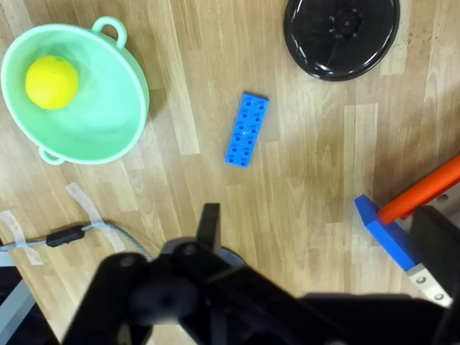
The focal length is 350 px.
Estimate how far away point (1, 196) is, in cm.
51.0
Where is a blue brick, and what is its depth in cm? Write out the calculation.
Pixel: (247, 130)
Opposite edges: (236, 166), (256, 95)
Apparent size = sqrt((256 - 236)**2 + (166 - 95)**2) = 74 px
True size ~ 9.8 cm
Depth = focal length * true size / apparent size = 350 * 9.8 / 74 = 46.4 cm
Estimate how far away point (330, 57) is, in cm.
38.7
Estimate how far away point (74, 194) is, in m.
0.505
